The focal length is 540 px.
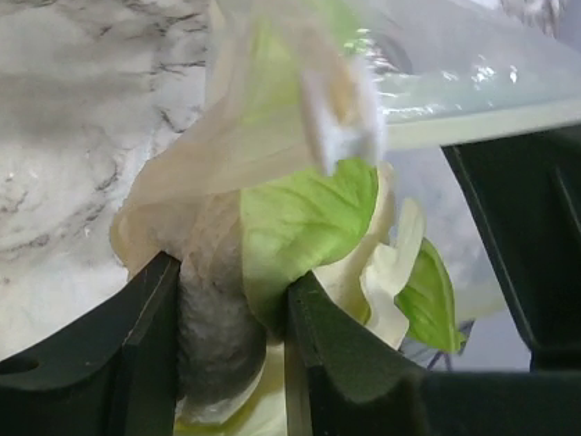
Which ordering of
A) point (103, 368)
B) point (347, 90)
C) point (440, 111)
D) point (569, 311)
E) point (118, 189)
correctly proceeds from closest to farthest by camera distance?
point (103, 368), point (347, 90), point (440, 111), point (569, 311), point (118, 189)

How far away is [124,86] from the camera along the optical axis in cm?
28.9

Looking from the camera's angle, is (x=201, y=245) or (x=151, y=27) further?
(x=151, y=27)

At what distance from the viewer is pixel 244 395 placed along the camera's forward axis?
133 millimetres

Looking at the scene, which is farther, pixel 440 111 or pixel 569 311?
pixel 569 311

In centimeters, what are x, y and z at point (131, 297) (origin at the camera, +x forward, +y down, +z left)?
(10.4, 1.5, 3.1)

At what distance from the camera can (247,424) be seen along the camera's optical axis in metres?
0.142

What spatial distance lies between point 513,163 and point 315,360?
0.095 meters

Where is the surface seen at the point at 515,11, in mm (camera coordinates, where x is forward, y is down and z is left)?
(598, -224, -244)

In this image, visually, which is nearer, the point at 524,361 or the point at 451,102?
the point at 451,102

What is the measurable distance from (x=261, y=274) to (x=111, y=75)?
0.680ft

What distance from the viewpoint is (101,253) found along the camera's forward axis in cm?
32.0

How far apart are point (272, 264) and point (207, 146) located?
0.032 m

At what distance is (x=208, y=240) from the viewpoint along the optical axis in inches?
4.64

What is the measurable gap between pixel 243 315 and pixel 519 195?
83mm

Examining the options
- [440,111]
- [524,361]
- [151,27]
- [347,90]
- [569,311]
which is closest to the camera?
[347,90]

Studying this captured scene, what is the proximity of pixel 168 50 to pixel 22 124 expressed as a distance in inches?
3.58

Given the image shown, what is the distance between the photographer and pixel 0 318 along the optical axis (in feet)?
0.942

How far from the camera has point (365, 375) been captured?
0.070 m

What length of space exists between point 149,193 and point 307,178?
0.040 metres

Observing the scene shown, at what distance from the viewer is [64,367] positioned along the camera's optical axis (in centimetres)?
6.9

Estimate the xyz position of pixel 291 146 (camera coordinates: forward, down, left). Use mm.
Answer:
(117, -15, 0)

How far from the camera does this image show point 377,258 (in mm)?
157
